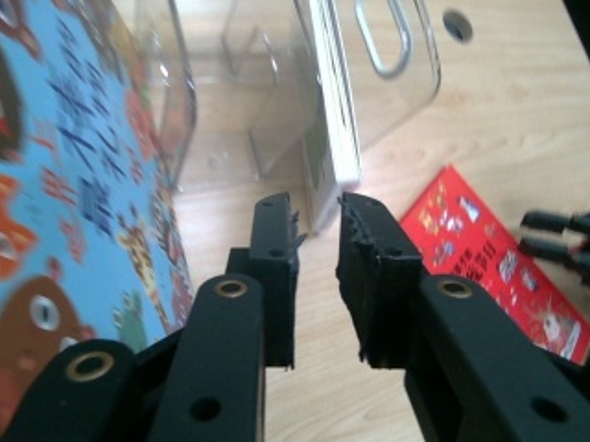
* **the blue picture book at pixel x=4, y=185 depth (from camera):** 10.2 cm
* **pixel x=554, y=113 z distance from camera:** 55.6 cm
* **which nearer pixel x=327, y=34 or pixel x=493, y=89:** pixel x=327, y=34
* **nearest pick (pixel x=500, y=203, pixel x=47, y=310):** pixel x=47, y=310
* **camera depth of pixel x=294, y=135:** 28.3 cm
